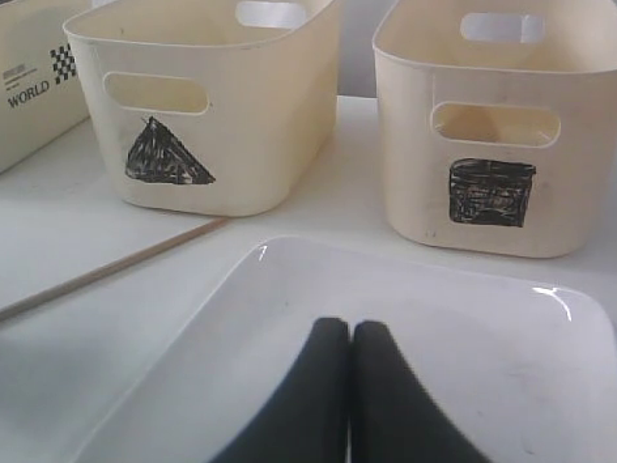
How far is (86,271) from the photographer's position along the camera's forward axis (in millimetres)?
469

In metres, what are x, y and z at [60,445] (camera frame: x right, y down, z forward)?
(-0.122, 0.106, 0.339)

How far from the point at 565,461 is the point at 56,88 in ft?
1.852

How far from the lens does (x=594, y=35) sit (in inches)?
20.27

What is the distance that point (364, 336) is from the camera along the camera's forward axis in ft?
0.358

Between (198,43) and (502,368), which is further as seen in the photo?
(198,43)

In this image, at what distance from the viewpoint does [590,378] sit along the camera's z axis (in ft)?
1.125

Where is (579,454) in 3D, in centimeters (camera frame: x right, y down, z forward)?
(12.9, 10.6, 30.8)

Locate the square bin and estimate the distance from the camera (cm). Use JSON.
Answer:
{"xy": [587, 165], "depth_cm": 38.7}

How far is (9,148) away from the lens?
2.000 feet

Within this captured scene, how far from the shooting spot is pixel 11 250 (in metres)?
0.498

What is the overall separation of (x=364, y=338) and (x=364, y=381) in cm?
1.6

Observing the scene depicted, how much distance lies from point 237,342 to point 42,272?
0.169m

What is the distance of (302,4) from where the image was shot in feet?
2.118

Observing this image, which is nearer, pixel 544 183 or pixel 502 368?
pixel 502 368

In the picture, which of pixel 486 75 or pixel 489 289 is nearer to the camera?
pixel 486 75

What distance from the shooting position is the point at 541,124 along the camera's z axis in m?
0.409

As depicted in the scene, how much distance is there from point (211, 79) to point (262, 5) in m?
0.275

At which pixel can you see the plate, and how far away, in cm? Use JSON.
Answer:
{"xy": [456, 361], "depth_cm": 36.5}
